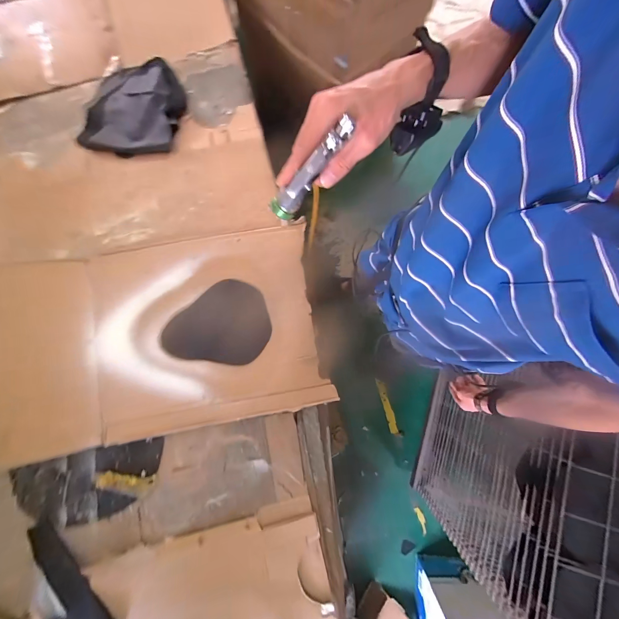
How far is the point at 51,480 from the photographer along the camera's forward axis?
0.644 meters

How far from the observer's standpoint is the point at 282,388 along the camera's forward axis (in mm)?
684

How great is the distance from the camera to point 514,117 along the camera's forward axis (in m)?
0.236

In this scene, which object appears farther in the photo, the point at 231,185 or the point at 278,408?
the point at 231,185

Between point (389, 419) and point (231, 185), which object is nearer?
point (231, 185)

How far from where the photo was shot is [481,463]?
0.948m

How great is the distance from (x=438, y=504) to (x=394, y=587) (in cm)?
67.3

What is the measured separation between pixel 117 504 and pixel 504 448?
1.055 m

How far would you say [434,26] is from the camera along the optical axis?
1826 mm

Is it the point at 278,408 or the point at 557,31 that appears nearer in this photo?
the point at 557,31

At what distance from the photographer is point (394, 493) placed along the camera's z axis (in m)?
1.428

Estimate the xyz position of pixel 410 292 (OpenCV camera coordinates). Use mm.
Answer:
(160, -28, 441)

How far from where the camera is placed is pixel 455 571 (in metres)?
1.293

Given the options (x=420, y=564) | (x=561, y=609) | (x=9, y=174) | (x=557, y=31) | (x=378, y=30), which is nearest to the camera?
(x=557, y=31)

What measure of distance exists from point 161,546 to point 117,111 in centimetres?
111.5

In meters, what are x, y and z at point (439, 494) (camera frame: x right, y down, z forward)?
(0.531, 0.759, 1.139)

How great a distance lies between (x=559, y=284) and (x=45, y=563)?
1017mm

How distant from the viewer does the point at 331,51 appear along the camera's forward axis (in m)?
0.960

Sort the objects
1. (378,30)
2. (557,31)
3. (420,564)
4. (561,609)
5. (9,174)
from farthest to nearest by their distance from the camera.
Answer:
(420,564), (378,30), (9,174), (561,609), (557,31)

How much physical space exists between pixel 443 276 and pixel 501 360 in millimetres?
151

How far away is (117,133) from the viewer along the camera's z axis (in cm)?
77.5

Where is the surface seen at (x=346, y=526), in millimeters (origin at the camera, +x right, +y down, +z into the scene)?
(190, 1113, 1427)

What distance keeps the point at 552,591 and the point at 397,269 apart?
30.03 inches
